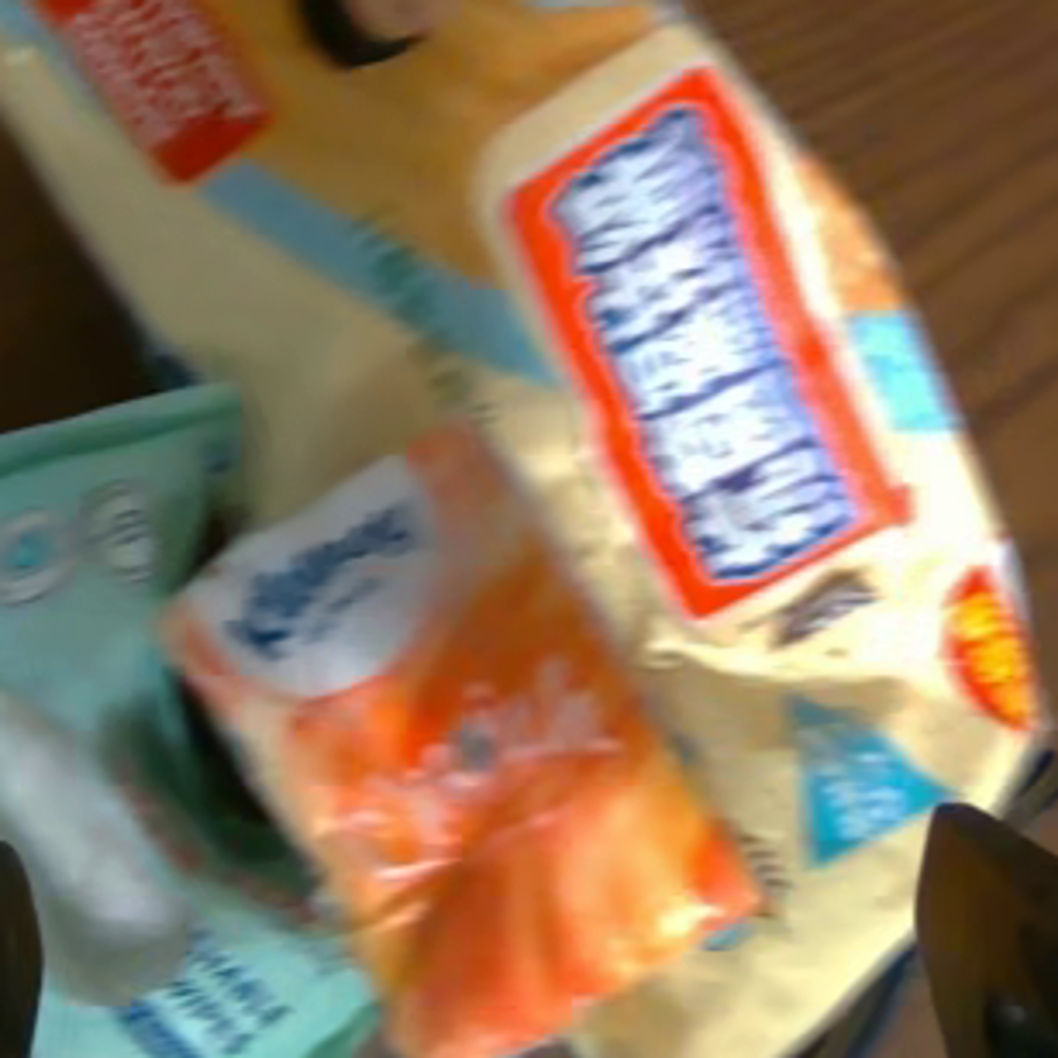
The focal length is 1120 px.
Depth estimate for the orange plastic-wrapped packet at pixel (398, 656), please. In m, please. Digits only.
0.137

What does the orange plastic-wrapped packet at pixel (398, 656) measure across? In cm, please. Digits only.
4.5

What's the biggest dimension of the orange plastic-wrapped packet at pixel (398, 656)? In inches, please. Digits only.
2.8

